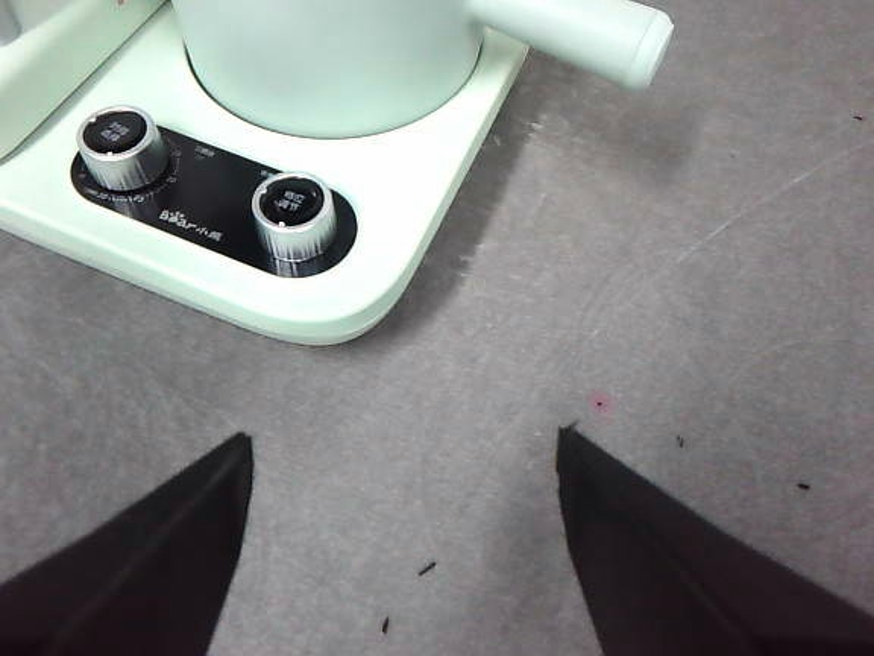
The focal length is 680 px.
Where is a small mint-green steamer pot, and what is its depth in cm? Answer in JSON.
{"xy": [319, 40], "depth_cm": 27.6}
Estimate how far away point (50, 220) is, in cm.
29.4
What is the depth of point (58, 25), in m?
0.314
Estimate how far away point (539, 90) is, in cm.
42.3
